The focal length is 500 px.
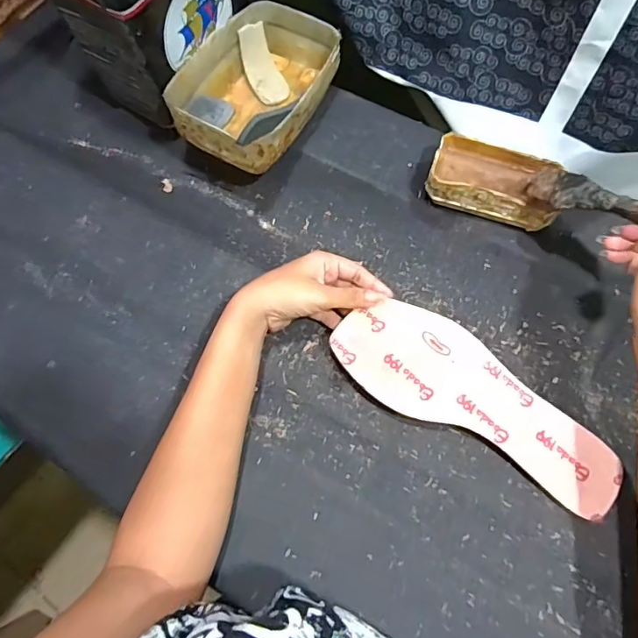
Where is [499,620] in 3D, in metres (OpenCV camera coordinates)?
(0.130, 0.208, 0.394)

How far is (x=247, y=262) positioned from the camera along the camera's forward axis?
0.49m

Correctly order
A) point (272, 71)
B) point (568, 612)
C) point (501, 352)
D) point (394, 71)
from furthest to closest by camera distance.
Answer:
point (394, 71), point (272, 71), point (501, 352), point (568, 612)

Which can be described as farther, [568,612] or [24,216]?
[24,216]

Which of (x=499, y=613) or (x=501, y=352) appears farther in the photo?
(x=501, y=352)

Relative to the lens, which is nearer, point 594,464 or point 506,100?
point 594,464

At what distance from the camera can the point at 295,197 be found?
1.751ft

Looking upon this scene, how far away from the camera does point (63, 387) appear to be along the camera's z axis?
1.492ft

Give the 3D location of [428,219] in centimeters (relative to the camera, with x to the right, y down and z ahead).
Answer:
(11.2, -10.6, 50.2)

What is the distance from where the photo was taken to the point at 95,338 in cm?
46.6

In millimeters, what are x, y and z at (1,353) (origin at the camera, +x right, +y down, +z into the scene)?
(-278, 24, 461)

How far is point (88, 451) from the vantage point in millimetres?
435

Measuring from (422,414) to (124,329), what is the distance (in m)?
0.27

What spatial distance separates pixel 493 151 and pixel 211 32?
0.31 meters

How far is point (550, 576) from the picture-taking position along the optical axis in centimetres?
40.3

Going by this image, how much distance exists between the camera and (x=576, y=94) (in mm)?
532

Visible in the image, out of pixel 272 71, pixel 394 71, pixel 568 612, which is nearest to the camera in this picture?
pixel 568 612

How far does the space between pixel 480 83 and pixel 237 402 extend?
0.46m

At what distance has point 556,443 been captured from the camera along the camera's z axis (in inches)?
16.35

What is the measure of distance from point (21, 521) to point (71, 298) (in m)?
0.92

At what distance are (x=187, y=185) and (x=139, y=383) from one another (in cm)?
22.4

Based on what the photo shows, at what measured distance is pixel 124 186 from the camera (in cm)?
52.4

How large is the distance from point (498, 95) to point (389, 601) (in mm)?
529
